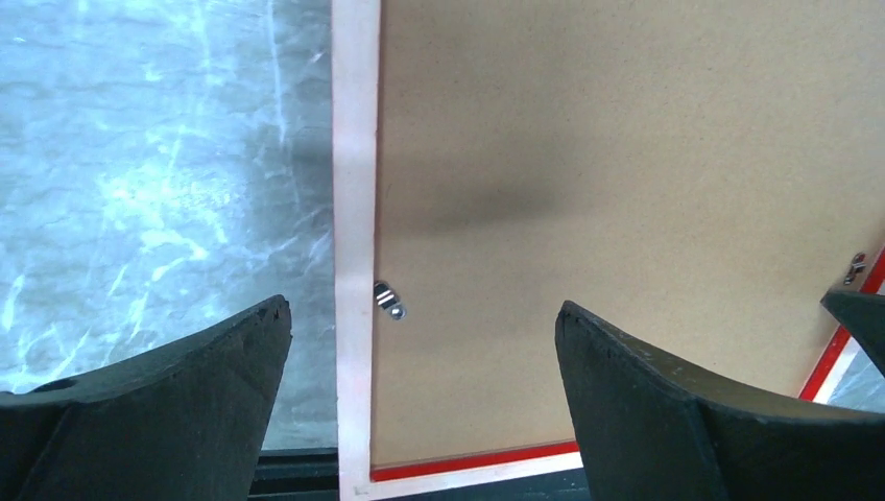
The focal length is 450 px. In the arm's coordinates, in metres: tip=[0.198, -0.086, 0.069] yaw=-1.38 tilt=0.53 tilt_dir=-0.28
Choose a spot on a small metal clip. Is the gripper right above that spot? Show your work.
Small metal clip: at (388, 302)
Going straight down, the gripper lands at: (397, 248)
Gap right in the picture: about -0.004 m
Gap up in the picture: about -0.027 m
Picture right, in the arm's axes = (cos(yaw), sin(yaw)) = (cos(-1.38), sin(-1.38)) = (0.190, -0.982)
Picture up, in the arm's axes = (-sin(yaw), cos(yaw)) = (0.982, 0.190)
Move = gap right * picture right + gap up * picture up = -0.004 * (0.190, -0.982) + (-0.027) * (0.982, 0.190) = (-0.027, -0.001) m
Goal = tip + move = (0.198, -0.086) + (-0.027, -0.001) = (0.171, -0.087) m
Length of the move = sqrt((-0.027)^2 + (-0.001)^2) = 0.027 m
Lined up (within 0.02 m)? 0.027 >= 0.02, so no
